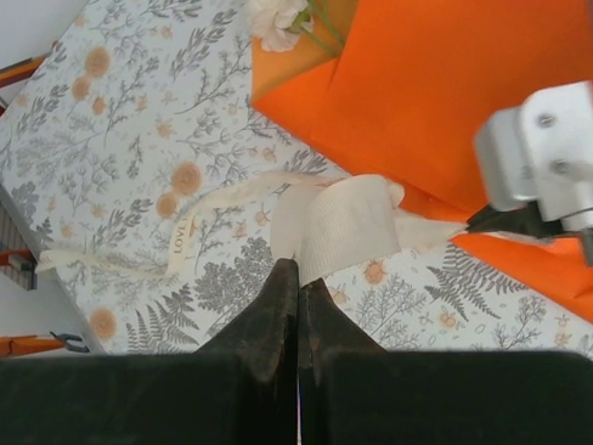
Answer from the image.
Ranking the orange paper at (481, 41) and the point at (440, 333) by depth, the farther comes out as the point at (440, 333).
Ranking the point at (586, 13) and the point at (120, 151) by depth, the farther comes out as the point at (120, 151).
Ranking the point at (51, 303) and the point at (407, 334) by depth, the farther comes out as the point at (51, 303).
The straight-line distance between the orange paper at (481, 41) and the point at (120, 151) is 42.4cm.
From the lens, the point at (389, 333) is about 47.1cm away.
